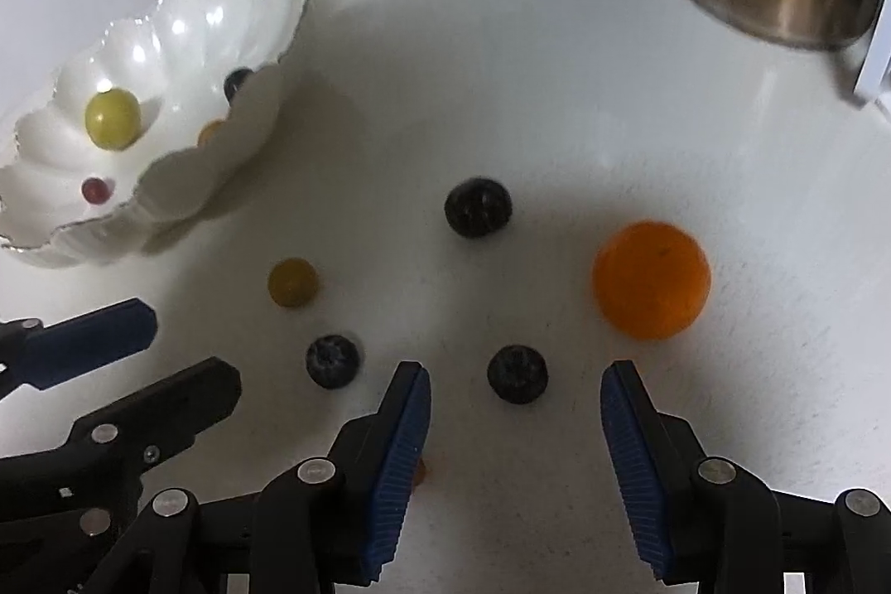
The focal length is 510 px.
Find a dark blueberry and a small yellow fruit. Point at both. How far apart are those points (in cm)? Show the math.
Dark blueberry: pixel (518, 375), depth ≈ 17.7 cm
Small yellow fruit: pixel (114, 124), depth ≈ 27.9 cm
Gap in the image plane ≈ 32.0 cm
Depth gap = 27.9 - 17.7 = 10.2 cm
Total distance = √(gap in the image plane² + depth gap²) = √(32.0² + 10.2²) = 33.6 cm
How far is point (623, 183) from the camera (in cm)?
24.0
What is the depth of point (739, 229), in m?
0.218
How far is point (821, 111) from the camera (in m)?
0.259
